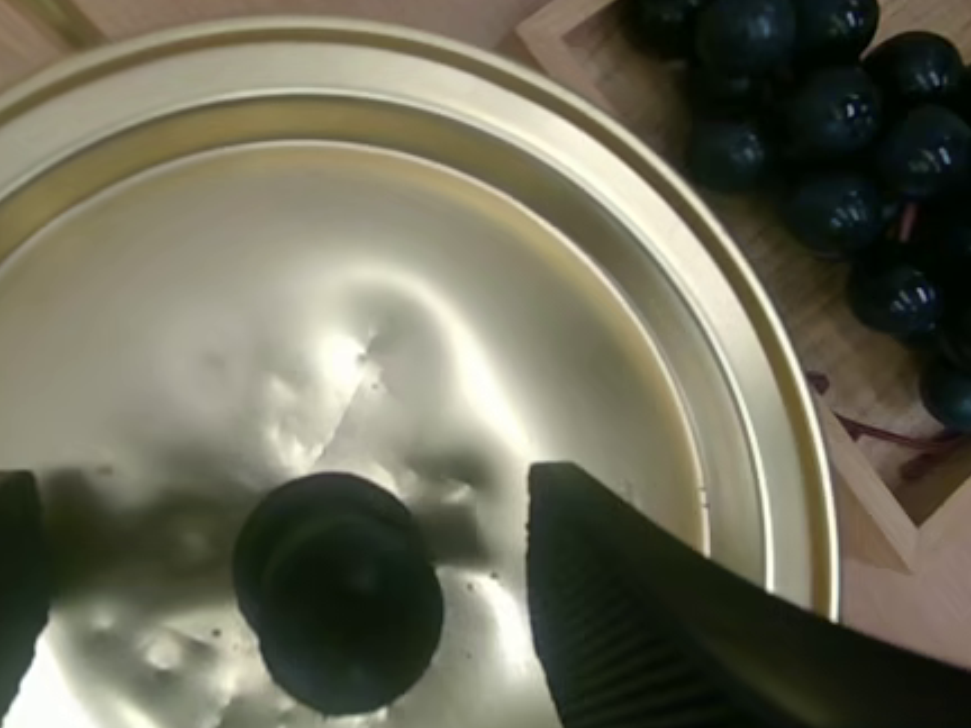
Prompt: How broad is the knob?
Response: 24 millimeters

Prompt: What does one of the grapes measure across?
Response: 19 millimeters

Prompt: Looking at this photo, is the knob or the lid farther from where the picture was taken?
Response: the lid

Prompt: How far is the grapes from where the picture was taken?
Response: 185 millimeters

